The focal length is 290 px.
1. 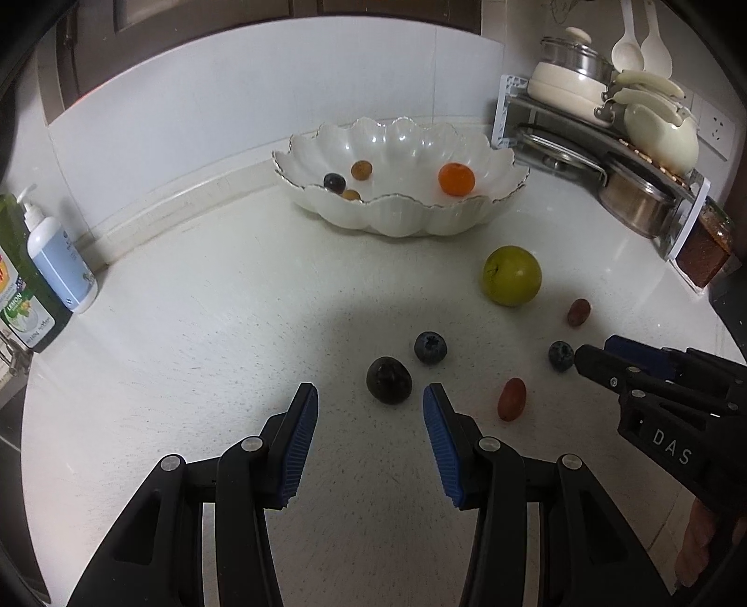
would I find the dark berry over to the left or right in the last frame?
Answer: right
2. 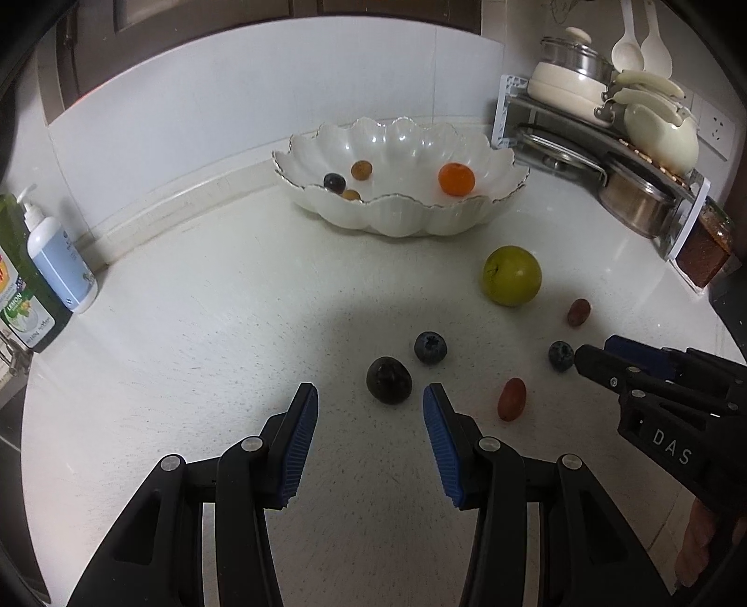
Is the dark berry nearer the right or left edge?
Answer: right
